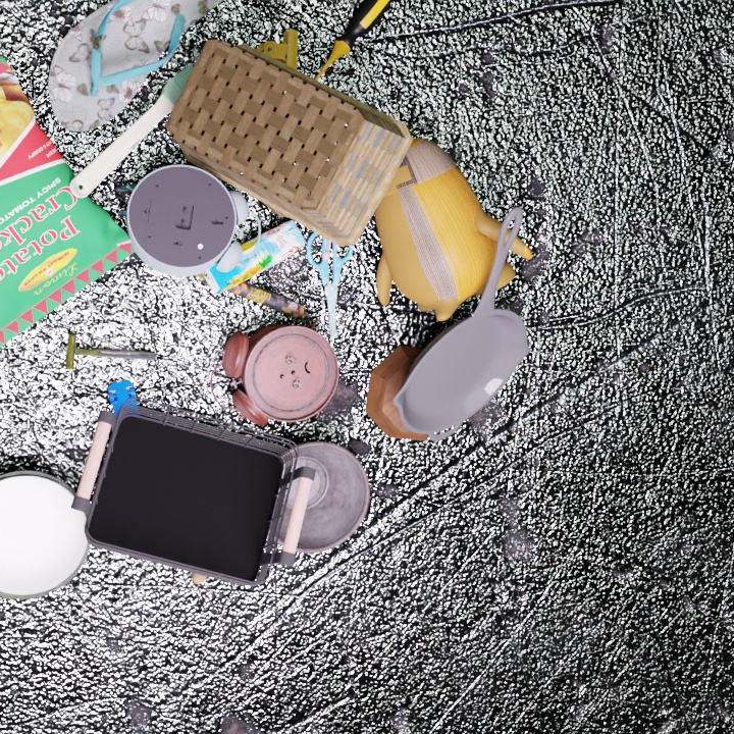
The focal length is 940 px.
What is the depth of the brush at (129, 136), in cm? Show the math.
Edges: (191, 70), (72, 193)
True span parallel to the image plane ≈ 19.3 cm
Span in pixels = √((191 − 72)² + (193 − 70)²) = 171 px
Distance from the camera = focal length × true span / span in pixels = 940 × 19.3 / 171 = 106.1 cm
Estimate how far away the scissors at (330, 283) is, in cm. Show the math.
Edges: (352, 244), (331, 340)
True span parallel to the image plane ≈ 12.3 cm
Span in pixels = √((352 − 331)² + (340 − 244)²) = 98 px
Distance from the camera = focal length × true span / span in pixels = 940 × 12.3 / 98 = 118.0 cm
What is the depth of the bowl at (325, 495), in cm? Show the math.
Edges: (322, 441), (322, 552)
True span parallel to the image plane ≈ 14.1 cm
Span in pixels = 552 − 441 = 111 px
Distance from the camera = focal length × true span / span in pixels = 940 × 14.1 / 111 = 119.4 cm
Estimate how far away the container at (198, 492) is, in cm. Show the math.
Edges: (85, 465), (284, 518)
True span parallel to the image plane ≈ 23.1 cm
Span in pixels = √((284 − 85)² + (518 − 465)²) = 206 px
Distance from the camera = focal length × true span / span in pixels = 940 × 23.1 / 206 = 105.4 cm
